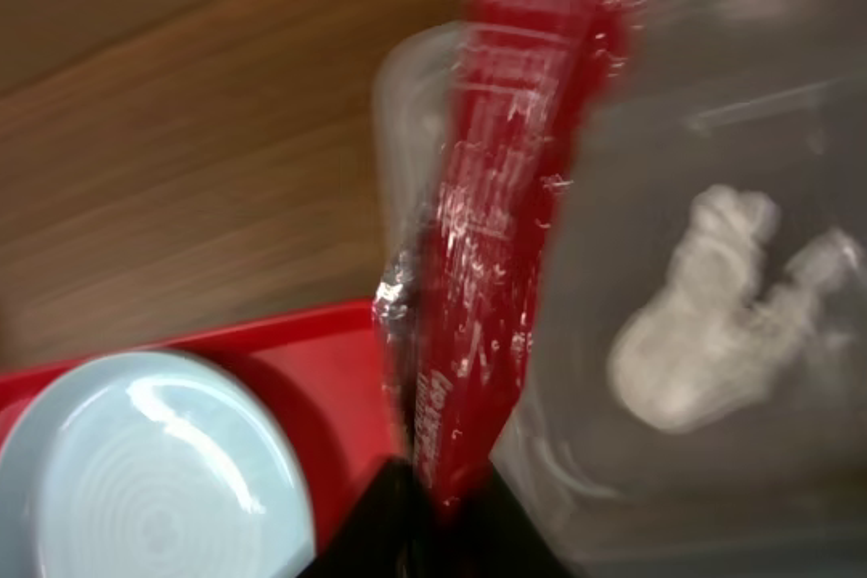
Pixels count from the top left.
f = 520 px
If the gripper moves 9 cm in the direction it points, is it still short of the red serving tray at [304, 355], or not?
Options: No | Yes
Yes
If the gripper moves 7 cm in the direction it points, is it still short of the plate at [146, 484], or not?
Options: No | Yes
Yes
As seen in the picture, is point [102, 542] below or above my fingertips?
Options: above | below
below
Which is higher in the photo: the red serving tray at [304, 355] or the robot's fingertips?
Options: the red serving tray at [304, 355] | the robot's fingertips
the red serving tray at [304, 355]
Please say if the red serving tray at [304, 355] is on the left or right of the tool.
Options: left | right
left
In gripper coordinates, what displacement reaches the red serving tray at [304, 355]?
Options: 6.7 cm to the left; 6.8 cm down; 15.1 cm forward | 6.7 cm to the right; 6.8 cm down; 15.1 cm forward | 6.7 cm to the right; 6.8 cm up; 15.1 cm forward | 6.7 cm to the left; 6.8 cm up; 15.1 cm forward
6.7 cm to the left; 6.8 cm down; 15.1 cm forward
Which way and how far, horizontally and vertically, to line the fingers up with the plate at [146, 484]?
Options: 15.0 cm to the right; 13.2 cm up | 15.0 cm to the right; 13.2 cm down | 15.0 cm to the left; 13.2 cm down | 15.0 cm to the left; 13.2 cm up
15.0 cm to the left; 13.2 cm down
